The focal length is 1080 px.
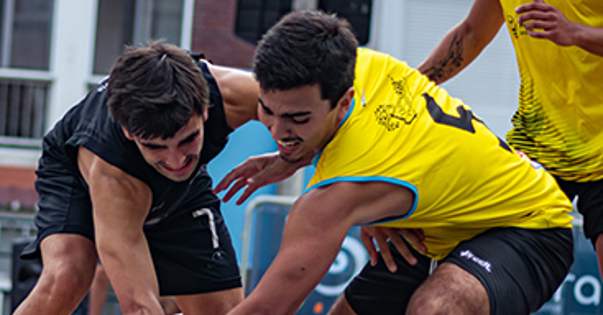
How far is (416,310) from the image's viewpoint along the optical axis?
3084mm

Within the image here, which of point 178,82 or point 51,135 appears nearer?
point 178,82

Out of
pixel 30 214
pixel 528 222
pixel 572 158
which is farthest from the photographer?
pixel 30 214

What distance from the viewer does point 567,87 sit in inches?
164

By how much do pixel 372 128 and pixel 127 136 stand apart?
2.49 feet

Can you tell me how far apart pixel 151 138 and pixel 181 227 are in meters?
0.83

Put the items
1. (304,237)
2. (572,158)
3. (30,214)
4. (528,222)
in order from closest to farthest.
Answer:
(304,237) < (528,222) < (572,158) < (30,214)

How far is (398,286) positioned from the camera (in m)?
3.46

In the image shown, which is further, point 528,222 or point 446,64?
point 446,64

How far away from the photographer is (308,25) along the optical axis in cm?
298

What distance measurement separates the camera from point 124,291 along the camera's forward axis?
319 centimetres

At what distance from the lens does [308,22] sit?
3.00 meters

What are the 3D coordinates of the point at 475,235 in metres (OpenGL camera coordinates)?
(0.54, -0.24, -3.43)

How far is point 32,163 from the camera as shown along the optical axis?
1486cm

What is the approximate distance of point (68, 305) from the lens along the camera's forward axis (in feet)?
11.1

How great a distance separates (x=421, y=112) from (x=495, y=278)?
523 millimetres

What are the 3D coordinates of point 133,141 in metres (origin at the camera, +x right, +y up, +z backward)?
(-0.51, 0.05, -3.31)

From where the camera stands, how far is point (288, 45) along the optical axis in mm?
2911

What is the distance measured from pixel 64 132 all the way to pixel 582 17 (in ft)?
6.39

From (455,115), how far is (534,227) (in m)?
0.45

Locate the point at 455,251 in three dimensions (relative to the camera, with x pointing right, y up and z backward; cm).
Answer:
(46, -28, -331)

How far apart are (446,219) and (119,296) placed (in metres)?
1.00
